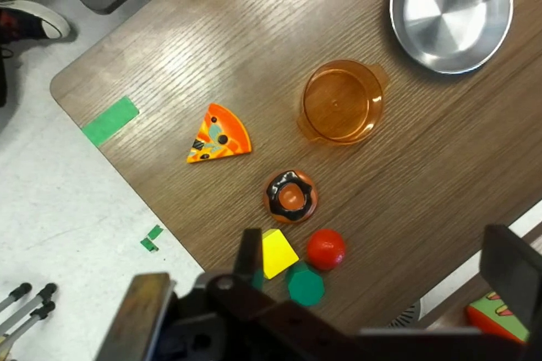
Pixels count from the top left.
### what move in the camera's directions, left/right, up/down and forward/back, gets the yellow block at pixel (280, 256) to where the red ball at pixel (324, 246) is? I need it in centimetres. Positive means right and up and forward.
[+4.7, +1.1, -0.2]

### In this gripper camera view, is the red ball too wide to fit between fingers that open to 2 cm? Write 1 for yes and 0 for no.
1

